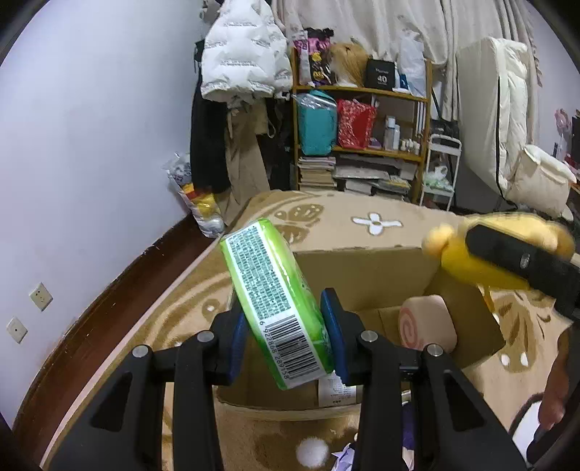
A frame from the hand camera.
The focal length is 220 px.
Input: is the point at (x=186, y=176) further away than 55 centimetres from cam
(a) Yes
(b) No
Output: (a) Yes
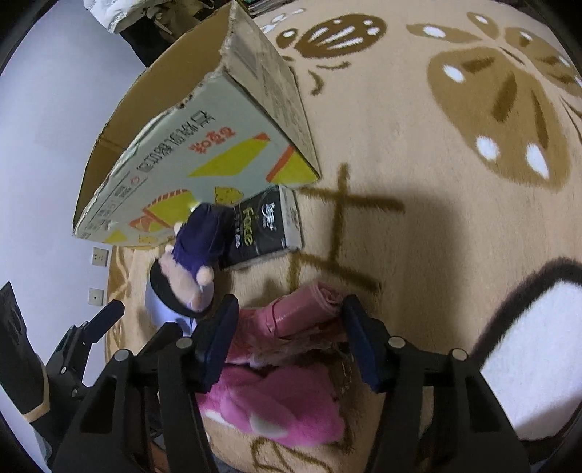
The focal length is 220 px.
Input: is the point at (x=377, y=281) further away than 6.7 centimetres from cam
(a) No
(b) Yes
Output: (b) Yes
